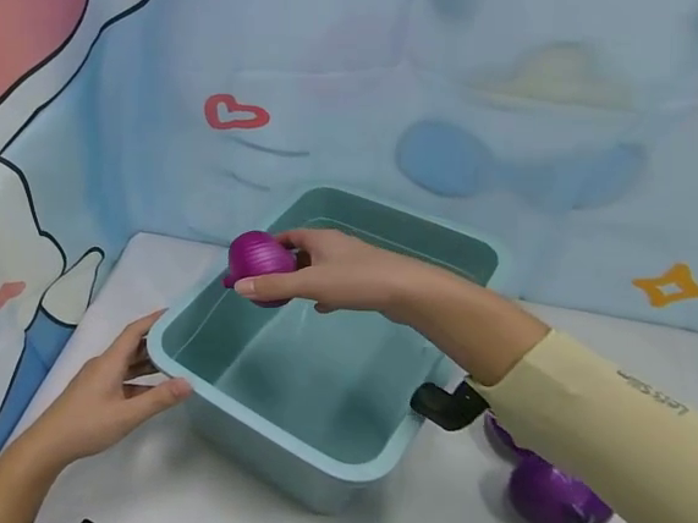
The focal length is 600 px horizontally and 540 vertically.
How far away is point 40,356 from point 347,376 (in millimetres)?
350

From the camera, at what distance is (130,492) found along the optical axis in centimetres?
58.1

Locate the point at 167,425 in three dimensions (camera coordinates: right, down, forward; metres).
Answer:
(-0.190, 0.198, 0.641)

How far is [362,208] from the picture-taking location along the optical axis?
709 millimetres

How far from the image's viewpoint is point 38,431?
0.462m

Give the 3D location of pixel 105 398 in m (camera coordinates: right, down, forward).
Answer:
(-0.197, 0.130, 0.482)

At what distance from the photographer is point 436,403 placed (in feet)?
1.590

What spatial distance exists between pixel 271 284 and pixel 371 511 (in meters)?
0.280

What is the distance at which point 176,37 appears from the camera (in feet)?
1.822

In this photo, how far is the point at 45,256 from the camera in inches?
22.68

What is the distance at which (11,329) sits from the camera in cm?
58.0

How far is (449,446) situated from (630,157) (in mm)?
356

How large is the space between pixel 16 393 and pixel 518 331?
0.496 m

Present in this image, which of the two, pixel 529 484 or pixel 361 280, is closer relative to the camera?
pixel 361 280

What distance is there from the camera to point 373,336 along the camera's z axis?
755 millimetres

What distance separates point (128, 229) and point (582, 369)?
59.8 centimetres

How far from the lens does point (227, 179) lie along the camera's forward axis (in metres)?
0.735

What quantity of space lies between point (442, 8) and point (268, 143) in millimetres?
232

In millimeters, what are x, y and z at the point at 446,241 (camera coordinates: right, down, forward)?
(96, -25, 689)
